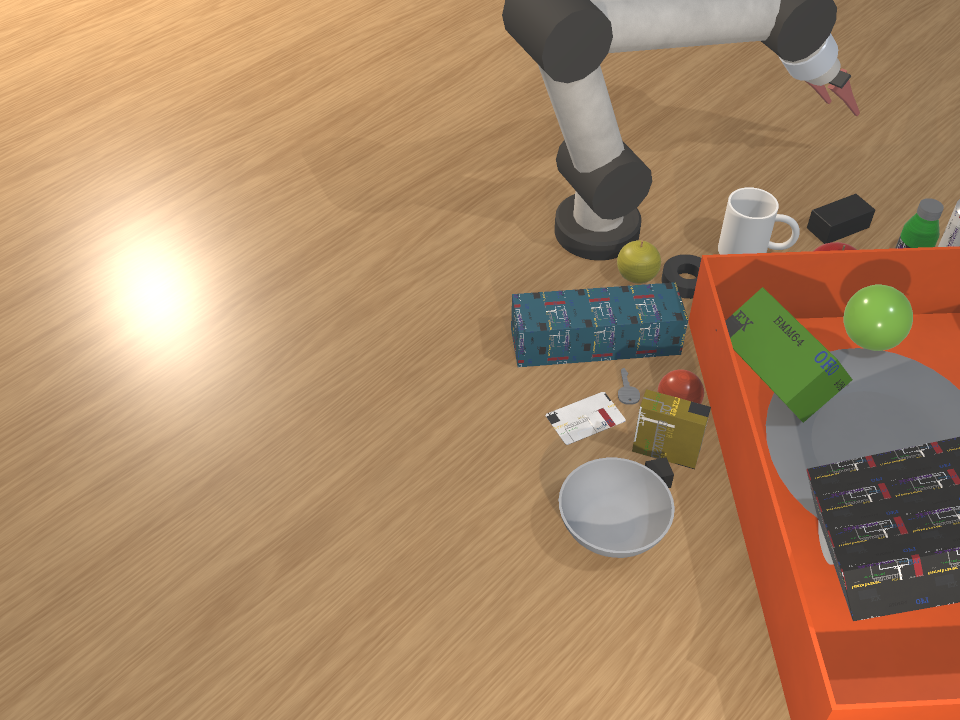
Prompt: Estimate the distance from the camera to the key at <628, 391>. Roughly is fine.
Response: 4 feet.

Prompt: Quick one: depth of the mug at <751, 229>? Roughly is fine.
Response: 5 feet.

Prompt: Tell me the distance from the camera to the box at <598, 324>. Roughly is fine.
Response: 4 feet.

